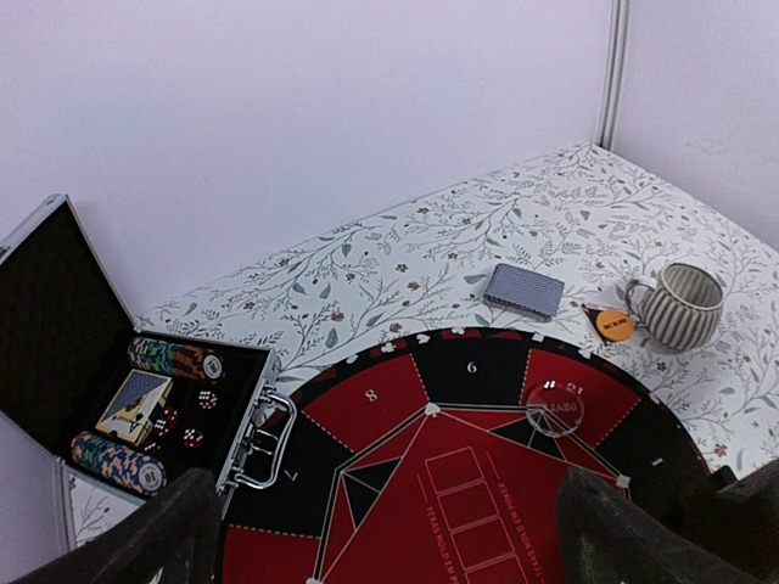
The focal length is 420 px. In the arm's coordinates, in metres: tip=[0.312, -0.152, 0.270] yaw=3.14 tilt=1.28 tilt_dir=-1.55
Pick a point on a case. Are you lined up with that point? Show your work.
Case: at (68, 329)
Going straight down, the gripper lands: below the picture
Offset right in the picture ≈ -0.358 m
Offset up in the picture ≈ 0.202 m
Picture right, in the arm's axes = (cos(yaw), sin(yaw)) = (cos(3.14), sin(3.14)) = (-1.000, 0.002)
Picture up, in the arm's axes = (-sin(yaw), cos(yaw)) = (-0.002, -1.000)
Move = offset right · picture right + offset up · picture up = -0.358 · (-1.000, 0.002) + 0.202 · (-0.002, -1.000) = (0.358, -0.203) m
New position = tip + move = (0.312, -0.152) + (0.358, -0.203) = (0.670, -0.355) m
Distance to move = √(0.358² + (-0.203)²) = 0.412 m
Lined up (within 0.02 m)? 0.412 ≥ 0.02, so no
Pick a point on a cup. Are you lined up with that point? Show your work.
Cup: at (679, 307)
Going straight down, the gripper lands: below the picture
Offset right in the picture ≈ 0.313 m
Offset up in the picture ≈ 0.232 m
Picture right, in the arm's axes = (cos(yaw), sin(yaw)) = (cos(3.14), sin(3.14)) = (-1.000, 0.002)
Picture up, in the arm's axes = (-sin(yaw), cos(yaw)) = (-0.002, -1.000)
Move = offset right · picture right + offset up · picture up = 0.313 · (-1.000, 0.002) + 0.232 · (-0.002, -1.000) = (-0.313, -0.231) m
New position = tip + move = (0.312, -0.152) + (-0.313, -0.231) = (-0.001, -0.383) m
Distance to move = √((-0.313)² + (-0.231)²) = 0.389 m
Lined up (within 0.02 m)? 0.389 ≥ 0.02, so no
